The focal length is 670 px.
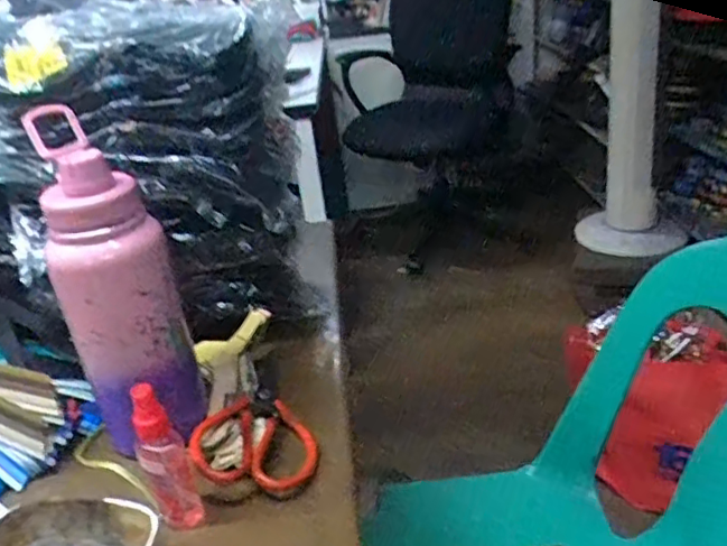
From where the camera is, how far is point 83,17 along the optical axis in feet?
1.967

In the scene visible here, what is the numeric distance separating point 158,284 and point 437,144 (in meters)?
2.464

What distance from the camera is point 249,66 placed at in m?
0.633

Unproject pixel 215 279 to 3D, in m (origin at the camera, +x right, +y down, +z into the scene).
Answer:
(-0.158, 0.007, 0.713)

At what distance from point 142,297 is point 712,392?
1211 millimetres

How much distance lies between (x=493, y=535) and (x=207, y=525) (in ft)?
1.538

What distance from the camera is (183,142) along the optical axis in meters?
0.632

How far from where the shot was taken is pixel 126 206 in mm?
512

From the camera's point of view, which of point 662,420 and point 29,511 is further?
point 662,420

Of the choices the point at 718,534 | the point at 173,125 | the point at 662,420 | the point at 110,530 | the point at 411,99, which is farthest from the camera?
the point at 411,99

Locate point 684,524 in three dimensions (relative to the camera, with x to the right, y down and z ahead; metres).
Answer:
(0.411, 0.321, 0.856)

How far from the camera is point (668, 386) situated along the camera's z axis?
1.349 m

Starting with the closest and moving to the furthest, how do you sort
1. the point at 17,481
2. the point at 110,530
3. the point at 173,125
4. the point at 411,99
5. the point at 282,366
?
the point at 110,530
the point at 17,481
the point at 173,125
the point at 282,366
the point at 411,99

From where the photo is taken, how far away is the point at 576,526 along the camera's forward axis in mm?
849

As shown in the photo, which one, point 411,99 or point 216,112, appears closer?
point 216,112

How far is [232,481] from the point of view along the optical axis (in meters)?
0.516

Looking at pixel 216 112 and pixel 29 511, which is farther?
pixel 216 112

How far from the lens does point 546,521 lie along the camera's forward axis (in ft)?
2.814

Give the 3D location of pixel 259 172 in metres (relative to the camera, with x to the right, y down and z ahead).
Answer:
(-0.102, -0.098, 0.652)

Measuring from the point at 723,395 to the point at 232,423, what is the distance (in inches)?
45.11

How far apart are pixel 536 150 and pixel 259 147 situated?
197.6 cm

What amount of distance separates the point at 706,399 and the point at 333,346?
3.043ft

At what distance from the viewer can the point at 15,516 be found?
1.576ft
